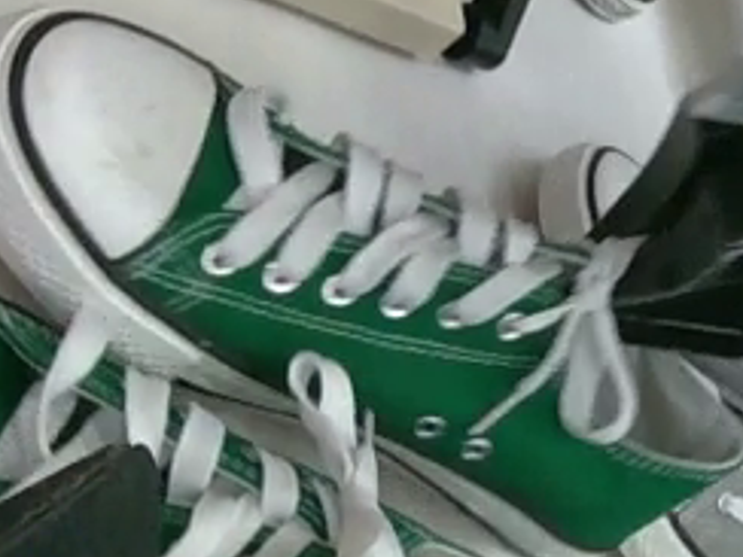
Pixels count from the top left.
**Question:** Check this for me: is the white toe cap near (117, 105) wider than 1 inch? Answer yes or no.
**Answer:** Yes

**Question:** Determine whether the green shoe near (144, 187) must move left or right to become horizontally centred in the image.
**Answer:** right

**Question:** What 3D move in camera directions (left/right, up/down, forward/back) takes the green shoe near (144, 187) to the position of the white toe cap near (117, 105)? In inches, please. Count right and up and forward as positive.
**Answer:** -0.3, 0.8, 0.0

